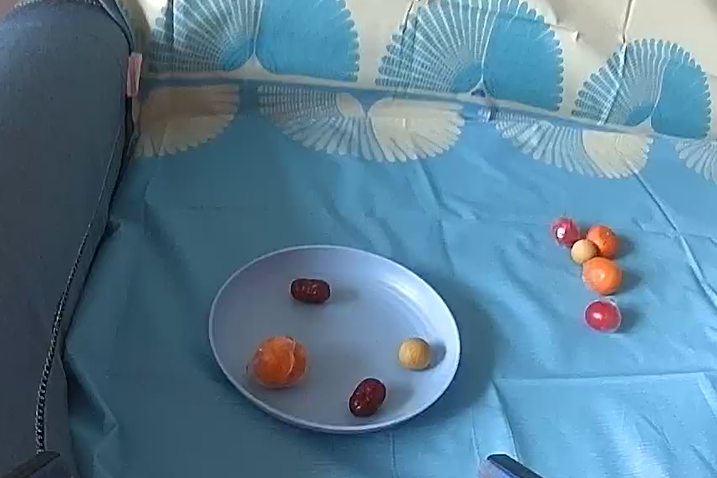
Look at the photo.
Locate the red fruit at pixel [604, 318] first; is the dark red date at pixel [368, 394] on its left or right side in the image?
Left
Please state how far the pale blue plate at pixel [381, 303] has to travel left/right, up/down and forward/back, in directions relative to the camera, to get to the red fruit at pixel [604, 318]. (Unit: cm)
Right 21.5 centimetres, down 1.4 centimetres, back 1.4 centimetres
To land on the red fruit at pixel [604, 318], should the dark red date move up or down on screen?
Up
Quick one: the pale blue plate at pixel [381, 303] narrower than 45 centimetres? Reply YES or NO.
YES
